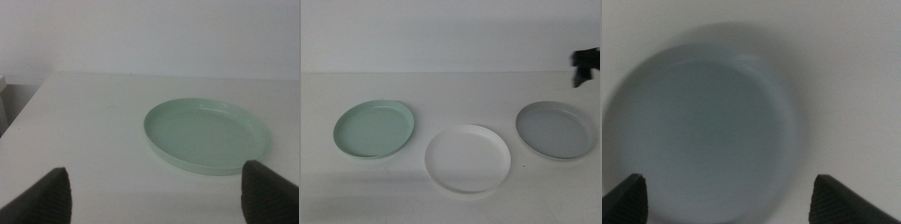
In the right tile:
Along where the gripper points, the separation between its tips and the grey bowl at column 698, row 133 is 0.163 meters.
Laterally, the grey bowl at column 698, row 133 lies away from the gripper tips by 0.021 meters left.
